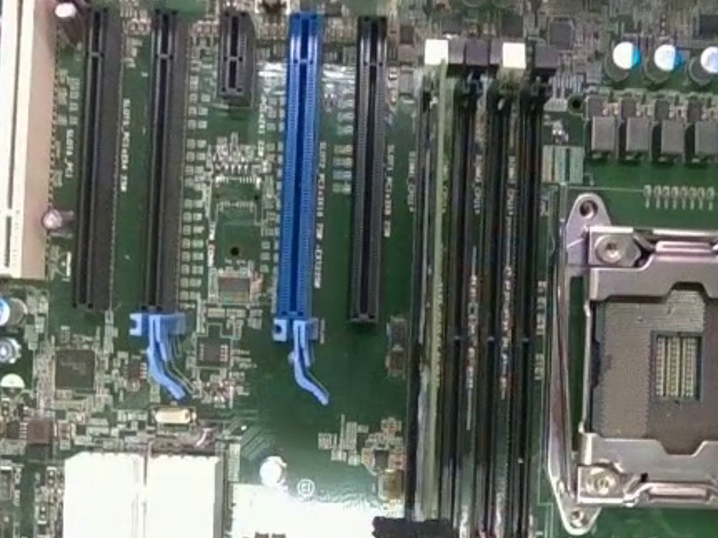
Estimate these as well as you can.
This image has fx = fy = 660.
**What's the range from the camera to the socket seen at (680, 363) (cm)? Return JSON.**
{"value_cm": 19.4}

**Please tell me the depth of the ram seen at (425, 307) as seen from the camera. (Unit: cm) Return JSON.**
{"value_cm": 19.7}

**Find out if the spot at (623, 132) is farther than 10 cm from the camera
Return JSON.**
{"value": true}

